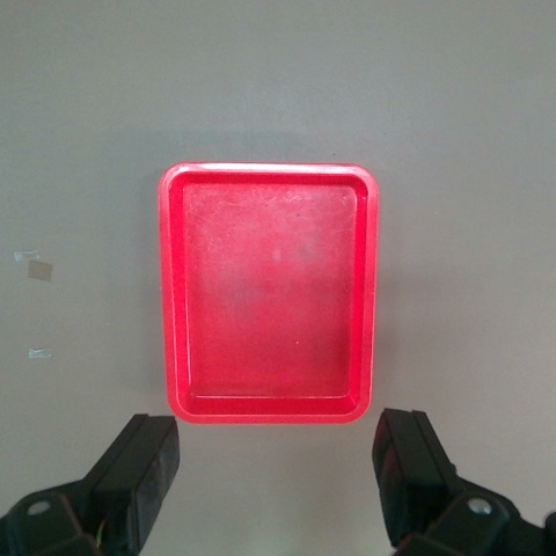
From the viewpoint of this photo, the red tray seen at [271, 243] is 57 centimetres away.
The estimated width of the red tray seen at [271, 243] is 26 centimetres.
